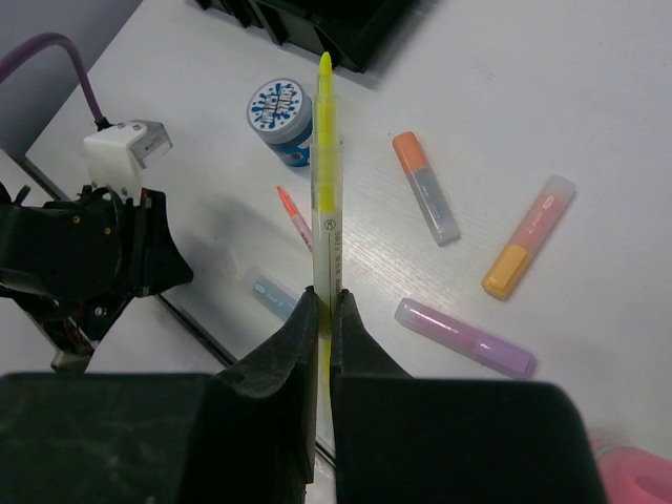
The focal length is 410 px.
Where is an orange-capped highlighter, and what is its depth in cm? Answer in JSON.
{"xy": [425, 188], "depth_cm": 39.1}
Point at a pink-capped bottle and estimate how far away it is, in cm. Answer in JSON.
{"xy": [635, 466], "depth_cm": 19.7}
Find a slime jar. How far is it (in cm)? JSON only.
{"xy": [281, 110], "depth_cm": 39.8}
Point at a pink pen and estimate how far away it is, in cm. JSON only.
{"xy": [296, 215], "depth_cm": 43.6}
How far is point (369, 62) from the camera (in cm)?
46.7
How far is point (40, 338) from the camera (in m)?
0.51
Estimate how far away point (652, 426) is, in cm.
29.5
